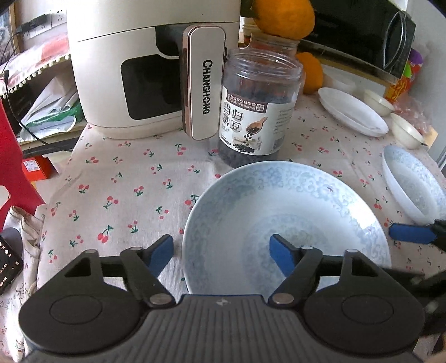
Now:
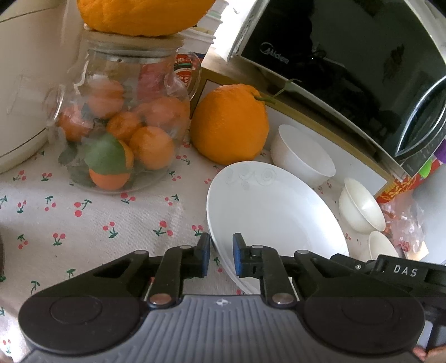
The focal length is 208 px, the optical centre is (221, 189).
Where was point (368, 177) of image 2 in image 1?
[373, 86]
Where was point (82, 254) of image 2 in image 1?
[299, 128]
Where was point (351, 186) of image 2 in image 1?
[367, 92]
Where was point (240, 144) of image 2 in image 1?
[316, 79]
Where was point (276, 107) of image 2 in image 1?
hidden
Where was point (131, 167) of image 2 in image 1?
hidden
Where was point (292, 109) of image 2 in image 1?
[321, 58]
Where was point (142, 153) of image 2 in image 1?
hidden
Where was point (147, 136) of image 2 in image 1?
hidden
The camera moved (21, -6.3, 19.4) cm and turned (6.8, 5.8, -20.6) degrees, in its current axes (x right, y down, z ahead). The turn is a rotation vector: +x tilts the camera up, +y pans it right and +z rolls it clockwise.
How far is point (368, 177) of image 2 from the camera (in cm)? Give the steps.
Match in image 1: (373, 86)
Lens distortion: too large to triangulate
Depth by eye ≈ 38.8 cm
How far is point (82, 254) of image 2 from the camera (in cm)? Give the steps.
Match in image 1: (299, 128)
Lens distortion: too large to triangulate
Depth by eye ≈ 12.0 cm
